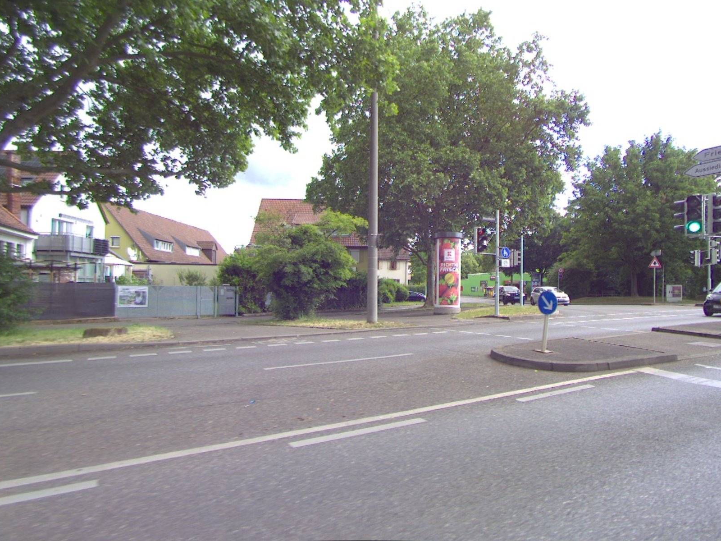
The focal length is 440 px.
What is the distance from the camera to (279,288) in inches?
798

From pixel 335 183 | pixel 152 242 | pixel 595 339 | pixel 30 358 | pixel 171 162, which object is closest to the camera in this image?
pixel 30 358

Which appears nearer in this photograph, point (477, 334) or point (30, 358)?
point (30, 358)

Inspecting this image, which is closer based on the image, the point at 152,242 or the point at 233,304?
the point at 233,304

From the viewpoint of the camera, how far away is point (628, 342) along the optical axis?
8772 mm

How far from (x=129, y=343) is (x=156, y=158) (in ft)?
22.7

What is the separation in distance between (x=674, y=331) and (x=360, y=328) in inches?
327

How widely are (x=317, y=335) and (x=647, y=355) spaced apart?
23.8 ft

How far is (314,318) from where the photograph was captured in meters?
17.4

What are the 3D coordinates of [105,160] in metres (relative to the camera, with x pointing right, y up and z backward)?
(-9.28, 3.84, -16.29)

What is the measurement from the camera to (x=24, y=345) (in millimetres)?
6597

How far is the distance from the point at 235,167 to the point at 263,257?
376 cm

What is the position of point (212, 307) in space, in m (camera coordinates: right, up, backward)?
(-9.97, -2.38, -30.02)

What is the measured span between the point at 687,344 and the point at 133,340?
39.9 ft

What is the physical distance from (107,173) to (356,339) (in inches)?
449

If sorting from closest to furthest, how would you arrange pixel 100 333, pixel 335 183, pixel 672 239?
1. pixel 100 333
2. pixel 335 183
3. pixel 672 239

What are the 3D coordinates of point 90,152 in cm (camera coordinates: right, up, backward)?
(-1045, 438, -1736)

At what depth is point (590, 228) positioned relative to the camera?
133 ft

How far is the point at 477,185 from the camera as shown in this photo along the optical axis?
80.3 feet

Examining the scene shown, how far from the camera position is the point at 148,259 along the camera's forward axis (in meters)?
43.2

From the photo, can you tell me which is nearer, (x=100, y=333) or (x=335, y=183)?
(x=100, y=333)

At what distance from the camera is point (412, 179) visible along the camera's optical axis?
2379 centimetres

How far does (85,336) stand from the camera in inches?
411
